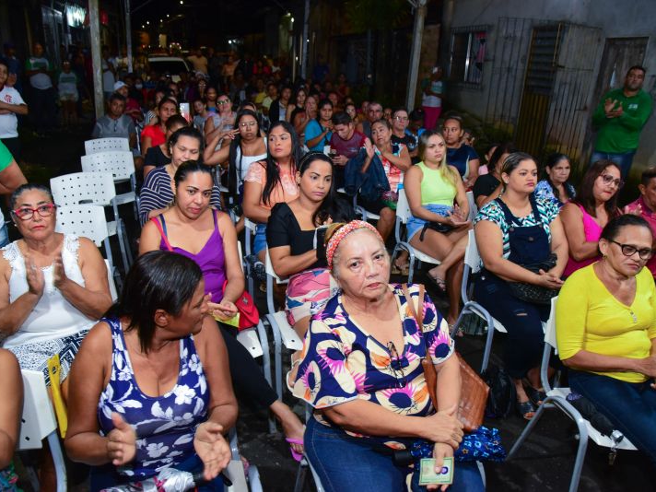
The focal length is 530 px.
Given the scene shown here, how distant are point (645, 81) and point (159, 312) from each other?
862 cm

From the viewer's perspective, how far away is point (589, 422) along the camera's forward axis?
262cm

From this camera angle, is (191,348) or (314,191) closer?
(191,348)

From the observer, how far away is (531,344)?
3338 mm

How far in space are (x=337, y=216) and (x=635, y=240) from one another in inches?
68.6

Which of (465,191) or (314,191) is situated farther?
(465,191)

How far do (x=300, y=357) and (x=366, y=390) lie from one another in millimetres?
299

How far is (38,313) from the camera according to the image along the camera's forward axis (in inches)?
107

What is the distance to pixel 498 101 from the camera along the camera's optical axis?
11520 millimetres

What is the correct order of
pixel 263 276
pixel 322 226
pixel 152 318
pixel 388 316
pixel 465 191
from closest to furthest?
pixel 152 318
pixel 388 316
pixel 322 226
pixel 263 276
pixel 465 191

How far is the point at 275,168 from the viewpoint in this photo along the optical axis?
14.6 ft

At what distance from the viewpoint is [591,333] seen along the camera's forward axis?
9.15ft

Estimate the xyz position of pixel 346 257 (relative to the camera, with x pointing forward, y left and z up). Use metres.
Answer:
(2.23, -0.08, -0.05)

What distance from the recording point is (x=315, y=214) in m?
3.52

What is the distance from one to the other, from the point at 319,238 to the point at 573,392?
1611 millimetres

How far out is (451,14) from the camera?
1346cm

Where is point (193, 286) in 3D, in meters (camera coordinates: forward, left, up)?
(1.92, 0.50, -0.15)

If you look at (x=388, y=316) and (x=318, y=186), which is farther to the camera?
(x=318, y=186)

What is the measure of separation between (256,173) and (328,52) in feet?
61.9

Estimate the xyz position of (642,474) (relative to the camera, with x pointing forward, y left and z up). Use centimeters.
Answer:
(304, -180, -131)

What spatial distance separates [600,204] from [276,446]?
2880 millimetres

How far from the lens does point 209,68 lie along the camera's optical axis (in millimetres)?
19978

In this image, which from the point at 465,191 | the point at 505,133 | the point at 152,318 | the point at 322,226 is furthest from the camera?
the point at 505,133
